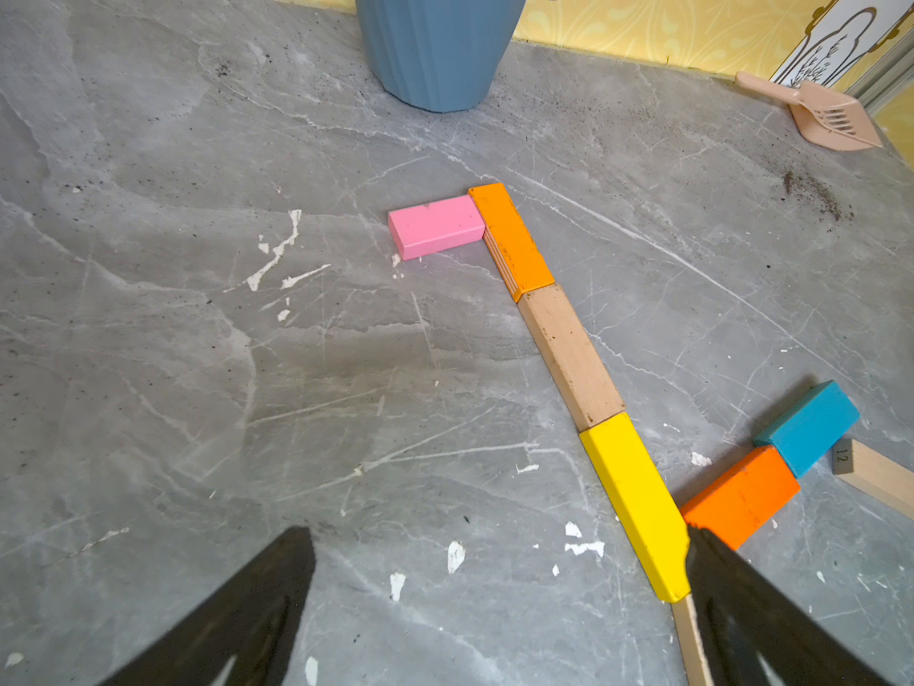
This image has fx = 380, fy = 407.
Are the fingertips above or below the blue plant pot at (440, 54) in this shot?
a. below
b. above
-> a
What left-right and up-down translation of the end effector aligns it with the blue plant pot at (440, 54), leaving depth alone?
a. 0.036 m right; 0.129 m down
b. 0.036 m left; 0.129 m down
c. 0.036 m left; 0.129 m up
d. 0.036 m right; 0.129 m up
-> c
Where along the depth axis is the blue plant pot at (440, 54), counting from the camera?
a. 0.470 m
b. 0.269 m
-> b
